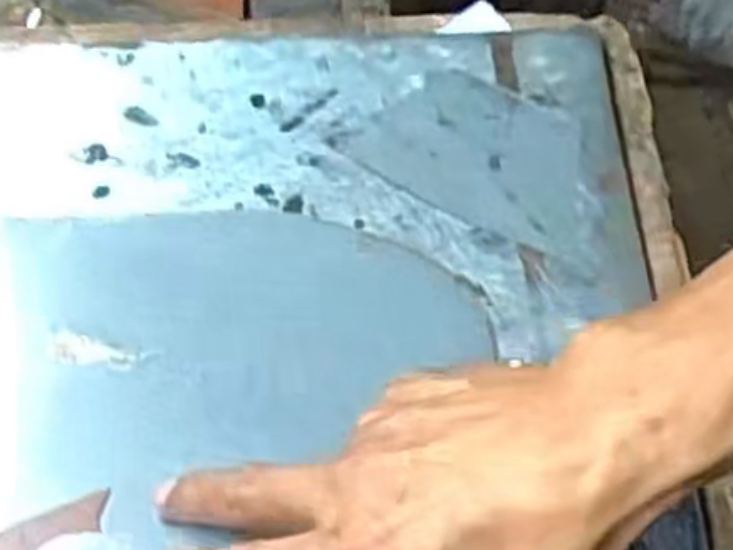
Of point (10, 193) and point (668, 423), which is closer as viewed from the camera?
point (668, 423)

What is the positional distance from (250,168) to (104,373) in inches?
4.48

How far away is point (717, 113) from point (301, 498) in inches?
62.00

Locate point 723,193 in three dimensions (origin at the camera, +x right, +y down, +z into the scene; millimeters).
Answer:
(573, -130, 1891)

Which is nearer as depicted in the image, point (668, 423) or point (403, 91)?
point (668, 423)

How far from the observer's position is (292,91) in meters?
0.543

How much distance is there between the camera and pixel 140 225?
19.69 inches

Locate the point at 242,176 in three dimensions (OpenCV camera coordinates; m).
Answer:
(-0.054, -0.043, 0.517)

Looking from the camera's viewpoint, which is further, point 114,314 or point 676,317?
point 114,314

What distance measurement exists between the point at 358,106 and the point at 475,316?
11.9 cm

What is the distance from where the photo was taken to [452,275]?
0.491m

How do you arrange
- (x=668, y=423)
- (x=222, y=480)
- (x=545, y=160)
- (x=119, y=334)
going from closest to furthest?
(x=668, y=423) < (x=222, y=480) < (x=119, y=334) < (x=545, y=160)

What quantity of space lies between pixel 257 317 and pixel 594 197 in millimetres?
154

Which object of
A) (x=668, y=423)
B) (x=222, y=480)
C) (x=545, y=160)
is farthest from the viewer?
(x=545, y=160)

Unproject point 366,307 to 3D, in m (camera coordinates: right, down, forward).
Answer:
(0.000, 0.013, 0.485)

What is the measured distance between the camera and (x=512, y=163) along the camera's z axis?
1.702ft

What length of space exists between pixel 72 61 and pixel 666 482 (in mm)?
348

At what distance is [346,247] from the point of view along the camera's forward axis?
0.499 metres

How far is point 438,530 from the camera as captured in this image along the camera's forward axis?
0.344 meters

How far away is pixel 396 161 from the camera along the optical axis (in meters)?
0.519

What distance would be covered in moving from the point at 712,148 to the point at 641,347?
1589 mm

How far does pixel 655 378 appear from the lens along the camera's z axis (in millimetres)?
340

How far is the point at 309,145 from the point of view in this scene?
1.730 feet
